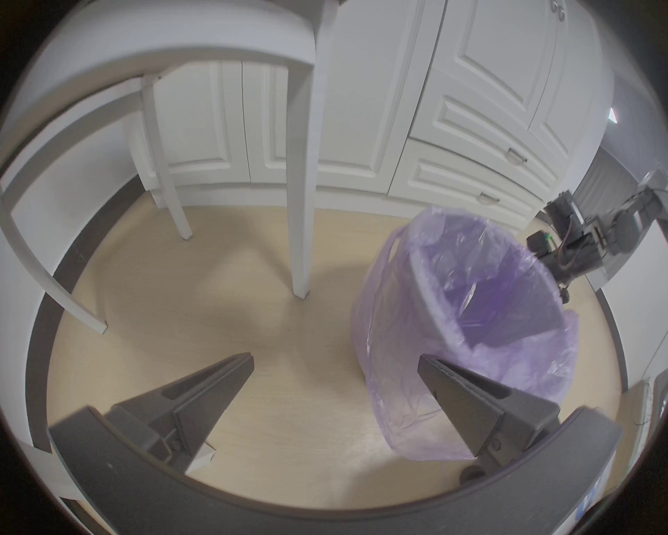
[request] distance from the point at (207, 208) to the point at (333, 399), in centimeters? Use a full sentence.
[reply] A straight line from the point at (207, 208) to the point at (333, 399) would be 62.4 centimetres long.
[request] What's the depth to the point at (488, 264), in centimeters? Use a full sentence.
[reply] The estimated depth of the point at (488, 264) from the camera is 19.9 centimetres.
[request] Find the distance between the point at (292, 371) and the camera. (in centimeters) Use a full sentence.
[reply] Looking through the camera, the point at (292, 371) is about 26.9 centimetres away.
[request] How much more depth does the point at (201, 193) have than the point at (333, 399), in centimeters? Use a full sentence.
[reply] The difference in camera distance, the point at (201, 193) minus the point at (333, 399), is 21.5 centimetres.
